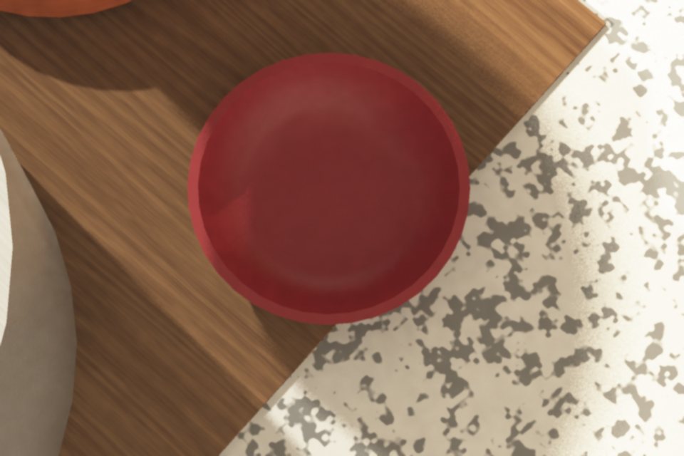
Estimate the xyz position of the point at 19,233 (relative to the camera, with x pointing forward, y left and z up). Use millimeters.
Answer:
(406, 76, -1)

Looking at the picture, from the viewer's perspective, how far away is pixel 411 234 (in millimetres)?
504

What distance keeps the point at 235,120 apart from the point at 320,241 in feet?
0.14

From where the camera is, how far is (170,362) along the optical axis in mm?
501

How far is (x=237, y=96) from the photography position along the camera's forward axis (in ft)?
1.64

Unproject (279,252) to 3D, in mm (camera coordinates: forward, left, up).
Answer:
(504, 18, -7)

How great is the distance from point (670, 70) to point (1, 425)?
0.23 meters

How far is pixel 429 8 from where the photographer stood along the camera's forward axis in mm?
527

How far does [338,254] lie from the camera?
50.4cm

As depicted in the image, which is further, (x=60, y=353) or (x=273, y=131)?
(x=273, y=131)

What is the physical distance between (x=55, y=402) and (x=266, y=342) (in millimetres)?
66

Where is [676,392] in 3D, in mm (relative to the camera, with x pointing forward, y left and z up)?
(500, -97, -47)

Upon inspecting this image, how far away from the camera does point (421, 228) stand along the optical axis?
50.2 centimetres

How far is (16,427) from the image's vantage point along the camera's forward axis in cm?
42.3

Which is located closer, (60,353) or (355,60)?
(60,353)

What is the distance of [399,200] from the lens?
0.51m

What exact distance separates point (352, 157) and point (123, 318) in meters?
0.08

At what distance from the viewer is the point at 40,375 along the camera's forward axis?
1.448 ft

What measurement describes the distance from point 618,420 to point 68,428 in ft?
0.52

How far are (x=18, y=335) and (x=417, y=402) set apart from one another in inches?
5.50
